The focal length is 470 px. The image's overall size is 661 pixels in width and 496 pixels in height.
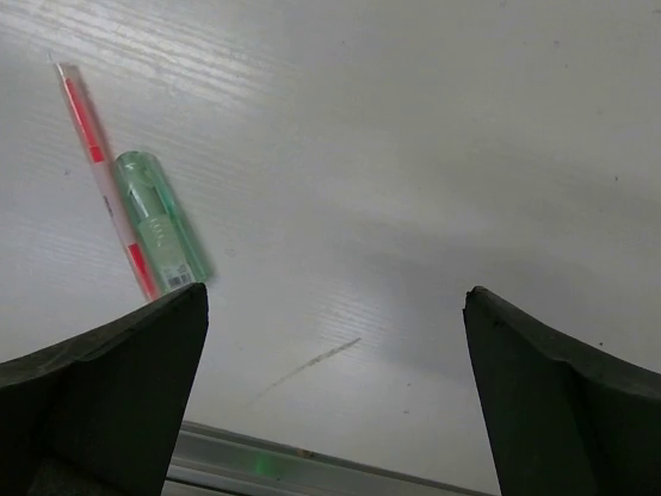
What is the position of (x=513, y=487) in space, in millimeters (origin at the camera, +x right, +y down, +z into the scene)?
(41, 53, 103)

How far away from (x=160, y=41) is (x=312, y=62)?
3.15 inches

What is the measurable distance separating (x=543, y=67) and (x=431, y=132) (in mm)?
70

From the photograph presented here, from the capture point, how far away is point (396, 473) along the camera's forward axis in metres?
0.320

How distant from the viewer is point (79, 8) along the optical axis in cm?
24.2

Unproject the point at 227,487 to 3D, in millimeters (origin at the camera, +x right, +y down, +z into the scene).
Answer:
(-70, 163, 326)

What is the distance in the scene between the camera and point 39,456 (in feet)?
0.241

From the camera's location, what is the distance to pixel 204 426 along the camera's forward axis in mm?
309

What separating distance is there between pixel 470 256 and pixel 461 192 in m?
0.040

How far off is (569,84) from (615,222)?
0.087 metres

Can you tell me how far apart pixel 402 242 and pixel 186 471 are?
213 mm

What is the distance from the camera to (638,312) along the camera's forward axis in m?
0.284

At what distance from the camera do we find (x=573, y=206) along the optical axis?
10.50 inches

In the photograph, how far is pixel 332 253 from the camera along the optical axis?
27.6 centimetres

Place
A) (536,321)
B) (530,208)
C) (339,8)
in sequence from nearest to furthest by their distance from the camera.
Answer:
(536,321)
(339,8)
(530,208)

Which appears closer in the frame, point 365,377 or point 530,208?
point 530,208

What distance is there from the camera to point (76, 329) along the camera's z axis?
29.1cm

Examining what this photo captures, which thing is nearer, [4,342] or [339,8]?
[339,8]

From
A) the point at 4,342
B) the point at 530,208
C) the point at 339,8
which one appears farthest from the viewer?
the point at 4,342

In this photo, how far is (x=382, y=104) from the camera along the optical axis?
0.829 ft

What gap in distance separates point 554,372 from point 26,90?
28.5 cm

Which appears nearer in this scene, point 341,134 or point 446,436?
point 341,134

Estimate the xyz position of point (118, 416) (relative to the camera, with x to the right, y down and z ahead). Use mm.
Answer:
(-43, 34, 97)
